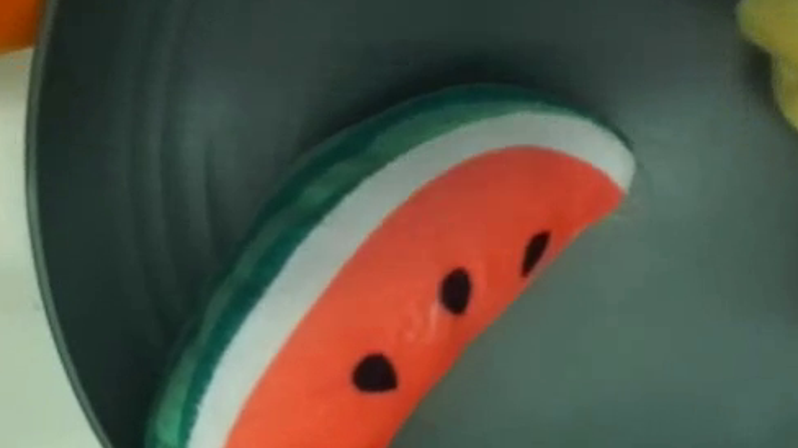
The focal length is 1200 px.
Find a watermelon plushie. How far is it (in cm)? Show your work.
Position in the image: (424, 213)
Opposite edges: (237, 264), (424, 397)
Apparent size = sqrt((424 - 237)^2 + (397 - 264)^2) = 229 px
Physical size: about 4.6 cm
Distance = focal length * physical size / apparent size = 1200 * 4.6 / 229 = 24.1 cm
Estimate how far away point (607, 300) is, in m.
0.282
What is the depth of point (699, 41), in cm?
25.6
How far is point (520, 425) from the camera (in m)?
0.295
